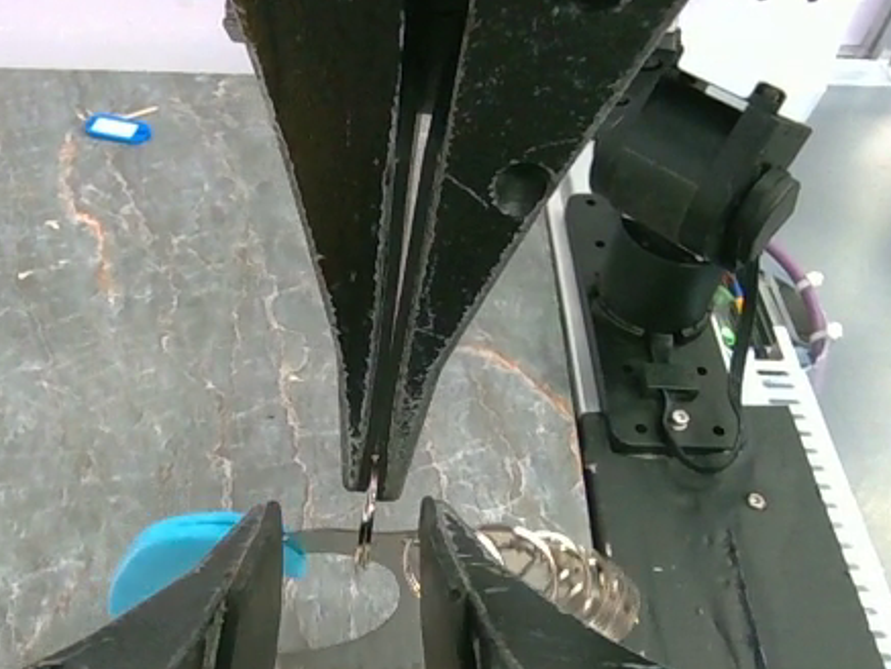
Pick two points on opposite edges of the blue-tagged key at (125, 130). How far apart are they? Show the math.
Real span ~ 4.7 cm
Opposite edges: (87, 122), (149, 135)
Span in pixels = sqrt((149 - 87)**2 + (135 - 122)**2) = 63 px
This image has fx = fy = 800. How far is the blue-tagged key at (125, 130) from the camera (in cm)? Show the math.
Distance = focal length * real span / span in pixels = 800 * 4.7 / 63 = 59.7 cm
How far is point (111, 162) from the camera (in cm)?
55.2
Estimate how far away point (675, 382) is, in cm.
41.7
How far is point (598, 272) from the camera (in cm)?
46.4
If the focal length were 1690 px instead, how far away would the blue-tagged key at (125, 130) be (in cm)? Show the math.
Distance = focal length * real span / span in pixels = 1690 * 4.7 / 63 = 126.1 cm
